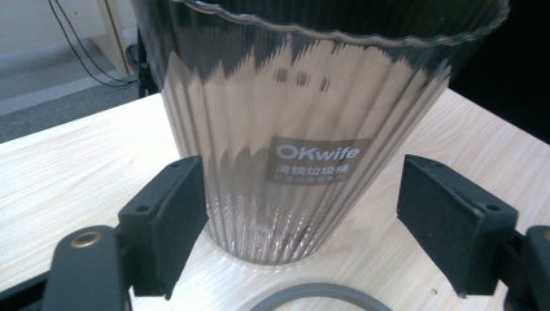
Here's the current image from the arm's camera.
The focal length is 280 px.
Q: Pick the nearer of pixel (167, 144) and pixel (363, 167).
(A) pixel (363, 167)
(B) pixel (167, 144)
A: (A)
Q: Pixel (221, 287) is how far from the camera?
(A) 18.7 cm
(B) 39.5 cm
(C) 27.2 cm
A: (C)
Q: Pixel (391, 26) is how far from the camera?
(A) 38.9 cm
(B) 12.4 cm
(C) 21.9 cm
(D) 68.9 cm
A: (C)
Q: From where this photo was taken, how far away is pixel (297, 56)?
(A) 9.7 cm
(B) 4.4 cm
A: (A)
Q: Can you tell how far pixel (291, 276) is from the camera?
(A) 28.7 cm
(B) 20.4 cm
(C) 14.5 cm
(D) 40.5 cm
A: (A)
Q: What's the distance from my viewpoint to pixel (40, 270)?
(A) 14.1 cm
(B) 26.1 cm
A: (B)
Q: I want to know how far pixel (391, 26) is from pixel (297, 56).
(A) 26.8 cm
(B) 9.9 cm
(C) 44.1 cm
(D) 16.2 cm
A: (D)
